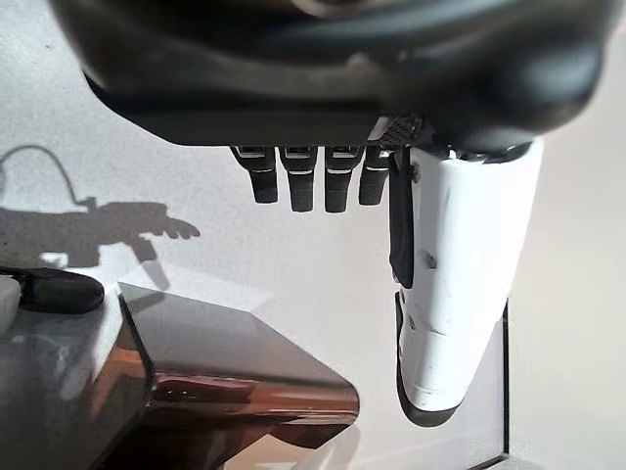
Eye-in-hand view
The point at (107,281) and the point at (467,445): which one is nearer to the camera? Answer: The point at (107,281)
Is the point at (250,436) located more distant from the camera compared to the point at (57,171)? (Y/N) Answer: N
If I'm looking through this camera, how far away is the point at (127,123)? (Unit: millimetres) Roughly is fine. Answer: 587 mm
